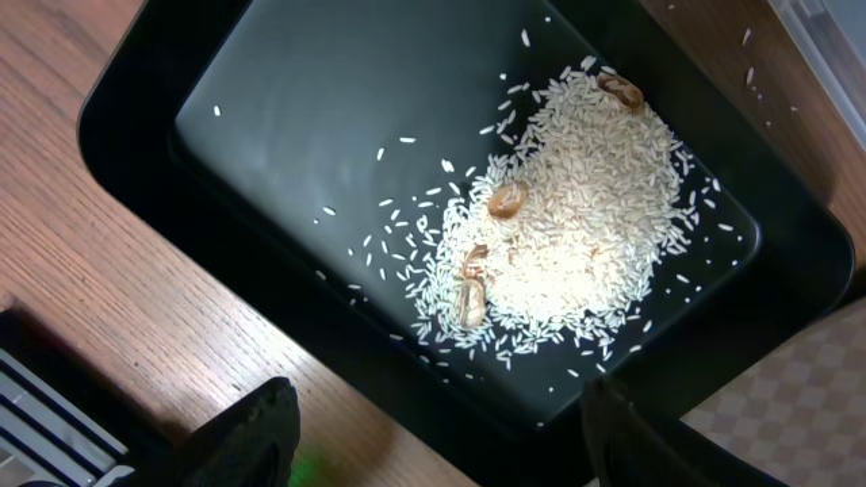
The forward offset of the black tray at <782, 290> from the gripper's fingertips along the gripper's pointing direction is 9.0 centimeters.
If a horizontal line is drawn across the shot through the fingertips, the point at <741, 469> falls below it.
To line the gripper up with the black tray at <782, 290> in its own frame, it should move 15.1 centimeters right and 2.9 centimeters down.
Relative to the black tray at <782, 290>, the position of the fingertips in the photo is lower.
